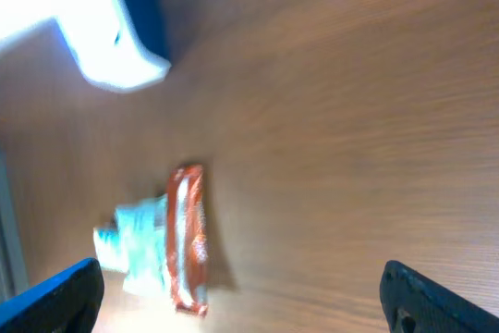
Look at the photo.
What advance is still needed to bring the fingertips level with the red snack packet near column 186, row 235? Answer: 226 millimetres
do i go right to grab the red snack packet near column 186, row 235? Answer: no
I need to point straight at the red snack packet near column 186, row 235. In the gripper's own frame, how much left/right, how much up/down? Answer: 68 millimetres left / 159 millimetres down
